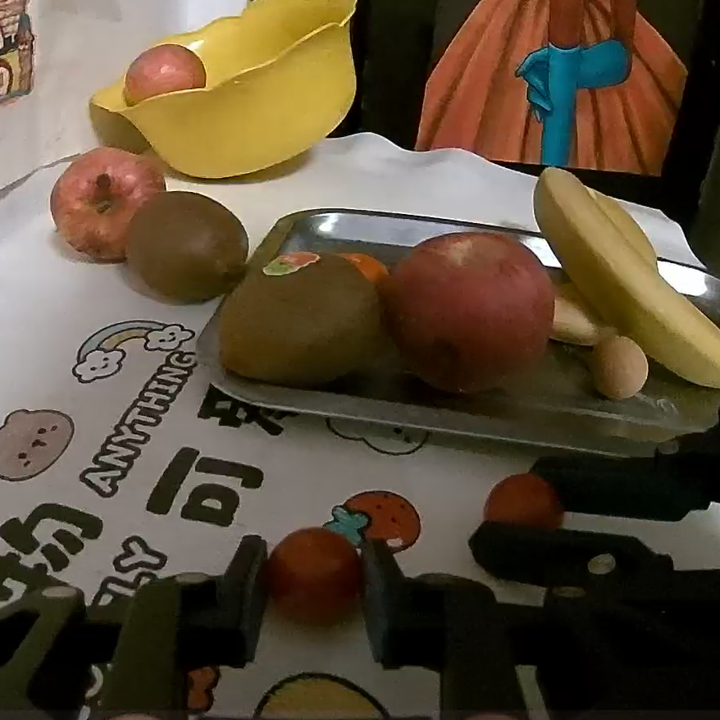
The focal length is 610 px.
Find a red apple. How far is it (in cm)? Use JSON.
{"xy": [469, 302], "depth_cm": 21.0}
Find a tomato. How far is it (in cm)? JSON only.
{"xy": [523, 498], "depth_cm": 17.2}
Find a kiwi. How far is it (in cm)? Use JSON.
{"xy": [186, 246], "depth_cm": 26.6}
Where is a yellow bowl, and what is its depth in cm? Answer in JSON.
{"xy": [282, 84], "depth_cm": 35.6}
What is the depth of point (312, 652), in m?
0.150
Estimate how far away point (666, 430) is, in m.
0.227
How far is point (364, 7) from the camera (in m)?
0.679
